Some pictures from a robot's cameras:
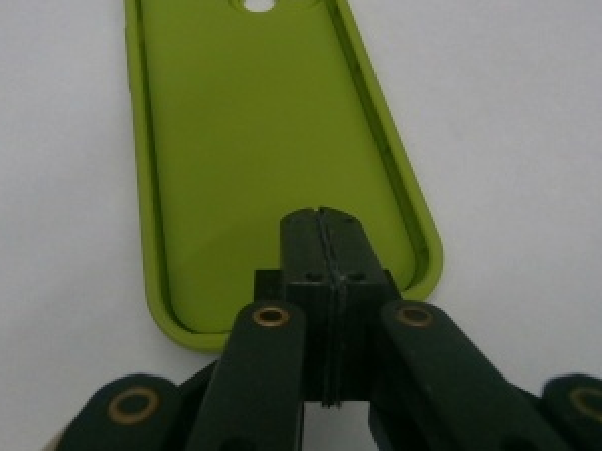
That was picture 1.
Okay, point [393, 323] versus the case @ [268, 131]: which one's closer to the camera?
point [393, 323]
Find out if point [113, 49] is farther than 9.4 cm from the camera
Yes.
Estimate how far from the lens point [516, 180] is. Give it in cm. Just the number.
13.6
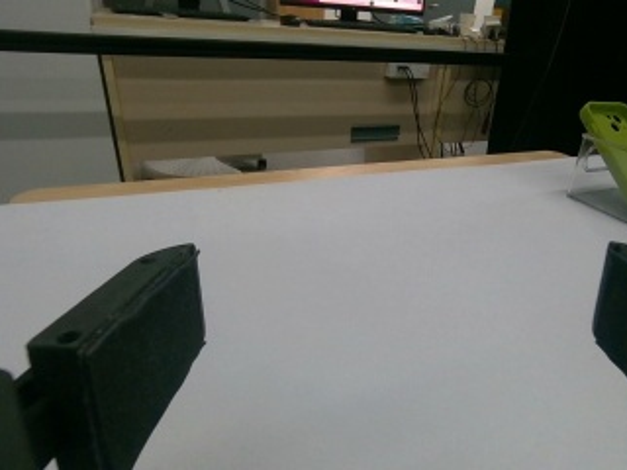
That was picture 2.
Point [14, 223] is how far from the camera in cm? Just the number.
37.6
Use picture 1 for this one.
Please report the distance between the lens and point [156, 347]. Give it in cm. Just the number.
11.1
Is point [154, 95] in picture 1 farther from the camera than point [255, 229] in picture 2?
No.
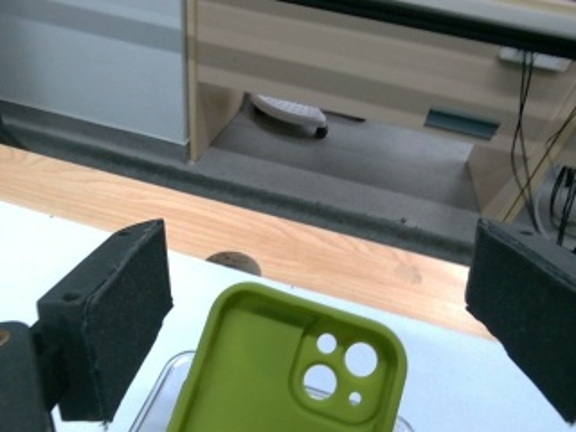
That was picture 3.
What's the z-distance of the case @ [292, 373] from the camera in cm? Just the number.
15.0
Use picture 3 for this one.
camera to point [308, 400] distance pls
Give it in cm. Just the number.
14.8
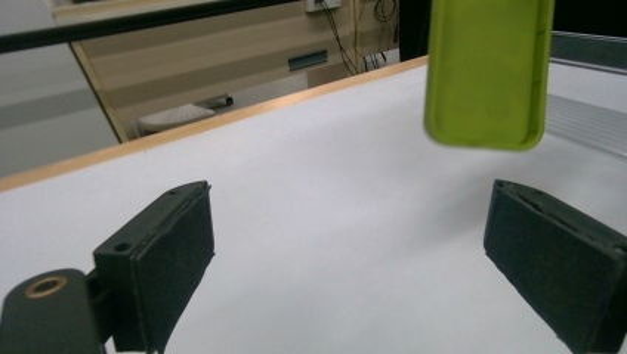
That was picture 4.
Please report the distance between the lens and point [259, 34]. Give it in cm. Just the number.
140.1
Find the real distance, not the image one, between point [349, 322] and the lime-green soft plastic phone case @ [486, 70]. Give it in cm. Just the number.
18.9
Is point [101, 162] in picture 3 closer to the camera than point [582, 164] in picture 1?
No.
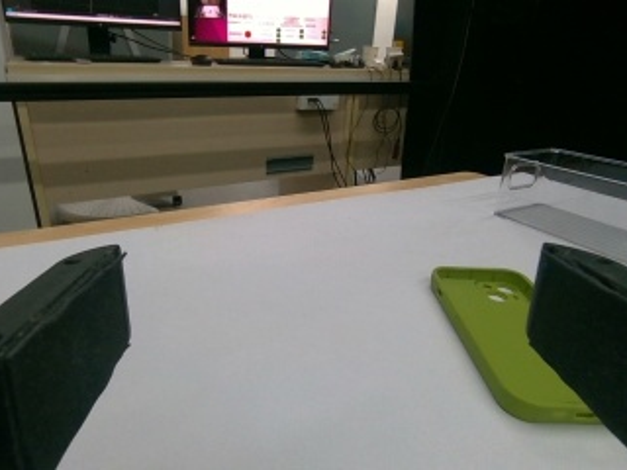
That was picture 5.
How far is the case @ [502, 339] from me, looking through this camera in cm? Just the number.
29.0
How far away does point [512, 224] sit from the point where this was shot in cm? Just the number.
50.7
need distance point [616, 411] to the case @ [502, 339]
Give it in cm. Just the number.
22.5
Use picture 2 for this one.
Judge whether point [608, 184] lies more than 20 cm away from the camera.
Yes.
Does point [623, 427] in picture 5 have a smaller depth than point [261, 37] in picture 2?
Yes.
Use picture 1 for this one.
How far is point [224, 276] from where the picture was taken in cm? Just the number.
11.9
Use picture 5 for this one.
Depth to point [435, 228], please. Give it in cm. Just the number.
48.1
